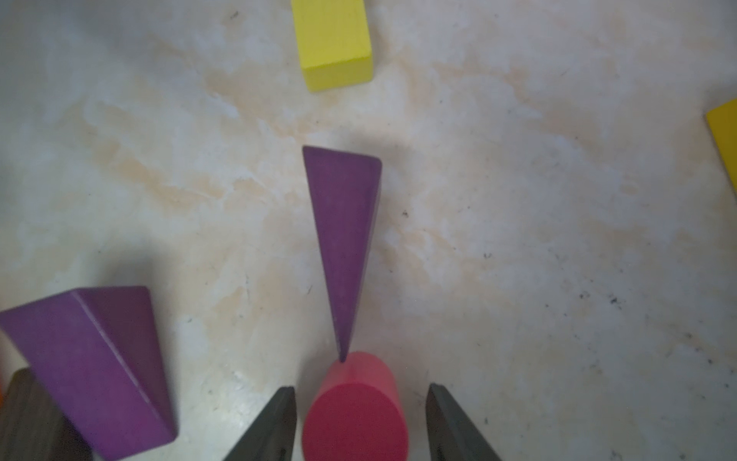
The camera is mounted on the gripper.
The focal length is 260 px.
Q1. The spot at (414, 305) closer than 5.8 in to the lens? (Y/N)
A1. Y

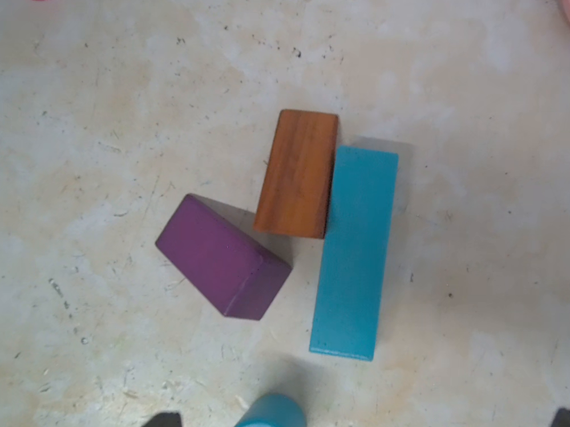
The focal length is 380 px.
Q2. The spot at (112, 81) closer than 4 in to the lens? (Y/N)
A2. N

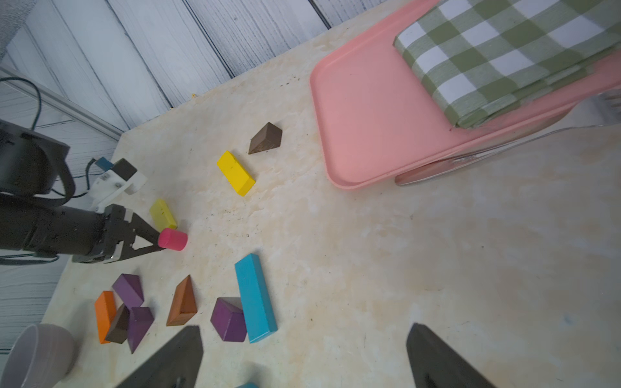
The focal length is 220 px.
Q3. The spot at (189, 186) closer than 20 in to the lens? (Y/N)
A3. Y

